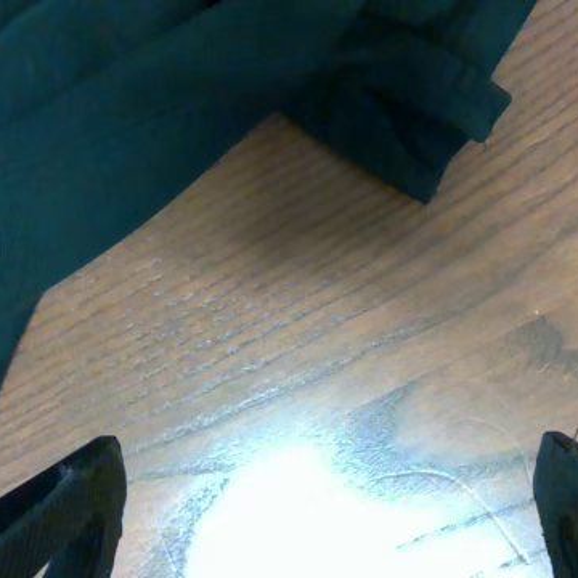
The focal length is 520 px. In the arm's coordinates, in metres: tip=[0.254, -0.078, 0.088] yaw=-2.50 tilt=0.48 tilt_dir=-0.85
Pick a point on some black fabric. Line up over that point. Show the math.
Black fabric: pixel (26, 118)
Spot straight below the gripper: (339, 392)
Error right in the image ≈ -0.122 m
Error up in the image ≈ 0.105 m
Image right, in the arm's axes = (cos(yaw), sin(yaw)) = (cos(-2.50), sin(-2.50)) = (-0.801, -0.598)
Image up, in the arm's axes = (-sin(yaw), cos(yaw)) = (0.598, -0.801)
Move = error right · image right + error up · image up = -0.122 · (-0.801, -0.598) + 0.105 · (0.598, -0.801) = (0.161, -0.011) m
Goal = tip + move = (0.254, -0.078) + (0.161, -0.011) = (0.415, -0.089) m
Length of the move = √(0.161² + (-0.011)²) = 0.161 m
Lined up to begin with (within 0.02 m)? 0.161 ≥ 0.02, so no
